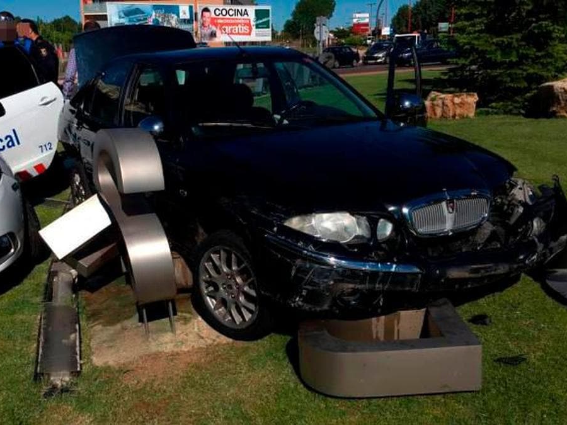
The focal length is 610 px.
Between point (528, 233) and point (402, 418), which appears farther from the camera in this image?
point (528, 233)

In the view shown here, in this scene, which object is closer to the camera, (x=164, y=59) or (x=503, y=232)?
(x=503, y=232)

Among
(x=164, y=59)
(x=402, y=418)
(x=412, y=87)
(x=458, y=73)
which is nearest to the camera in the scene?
(x=402, y=418)

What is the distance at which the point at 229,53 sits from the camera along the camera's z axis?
4539 mm

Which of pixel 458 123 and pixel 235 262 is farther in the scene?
pixel 458 123

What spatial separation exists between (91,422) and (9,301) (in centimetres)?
179

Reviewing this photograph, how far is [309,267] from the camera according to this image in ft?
9.52

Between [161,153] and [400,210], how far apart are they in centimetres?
167

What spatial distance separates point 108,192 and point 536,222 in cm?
261

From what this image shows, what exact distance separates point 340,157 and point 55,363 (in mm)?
1934

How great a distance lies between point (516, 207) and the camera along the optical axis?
345 centimetres

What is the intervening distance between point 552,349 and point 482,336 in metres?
0.36

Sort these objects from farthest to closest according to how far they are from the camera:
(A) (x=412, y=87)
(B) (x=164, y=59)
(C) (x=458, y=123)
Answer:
(A) (x=412, y=87)
(C) (x=458, y=123)
(B) (x=164, y=59)

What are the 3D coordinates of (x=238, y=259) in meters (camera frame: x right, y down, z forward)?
(-0.25, 0.25, 3.33)

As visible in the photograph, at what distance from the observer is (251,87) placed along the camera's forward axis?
4357 millimetres

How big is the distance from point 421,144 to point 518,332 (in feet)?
4.02

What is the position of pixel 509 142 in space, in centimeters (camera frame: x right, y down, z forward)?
(332, -103, 921)

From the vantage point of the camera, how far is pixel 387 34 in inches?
3013

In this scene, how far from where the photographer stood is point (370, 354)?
9.23 feet

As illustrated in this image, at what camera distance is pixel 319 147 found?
362 cm

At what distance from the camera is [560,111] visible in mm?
11578

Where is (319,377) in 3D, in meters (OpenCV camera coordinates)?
(0.17, 0.79, 2.94)

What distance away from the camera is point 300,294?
2.95m
